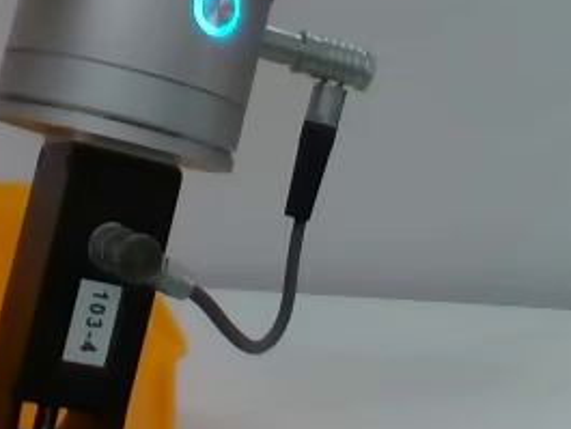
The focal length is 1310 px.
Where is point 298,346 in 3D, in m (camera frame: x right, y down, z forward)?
(0.007, 0.071, 0.716)

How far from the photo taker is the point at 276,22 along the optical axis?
2.714ft

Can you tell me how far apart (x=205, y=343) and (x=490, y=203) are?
20.0 cm

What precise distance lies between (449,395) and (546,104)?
23.1 cm

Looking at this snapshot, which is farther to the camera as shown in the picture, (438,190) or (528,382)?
(438,190)

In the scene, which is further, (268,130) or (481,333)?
(268,130)

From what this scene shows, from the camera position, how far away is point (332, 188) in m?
0.832

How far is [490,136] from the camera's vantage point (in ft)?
2.610

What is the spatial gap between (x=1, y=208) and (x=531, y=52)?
0.386m

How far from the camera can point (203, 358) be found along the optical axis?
2.299 ft

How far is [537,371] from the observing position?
660mm

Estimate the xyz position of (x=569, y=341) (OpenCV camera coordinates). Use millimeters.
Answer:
(153, 69, 706)

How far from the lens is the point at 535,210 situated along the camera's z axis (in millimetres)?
794

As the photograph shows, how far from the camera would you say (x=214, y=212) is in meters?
0.860

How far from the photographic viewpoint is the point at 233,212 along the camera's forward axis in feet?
2.808

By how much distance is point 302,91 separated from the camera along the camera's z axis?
2.721ft

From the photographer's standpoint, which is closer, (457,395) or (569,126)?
(457,395)

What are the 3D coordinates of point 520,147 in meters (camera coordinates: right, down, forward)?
(0.143, -0.041, 0.791)

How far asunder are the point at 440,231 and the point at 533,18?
14.4 centimetres

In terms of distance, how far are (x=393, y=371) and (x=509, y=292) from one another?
0.540ft

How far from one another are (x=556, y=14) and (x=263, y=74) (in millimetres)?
189

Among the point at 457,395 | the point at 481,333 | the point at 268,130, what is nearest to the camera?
the point at 457,395

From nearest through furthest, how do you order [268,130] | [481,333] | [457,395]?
1. [457,395]
2. [481,333]
3. [268,130]
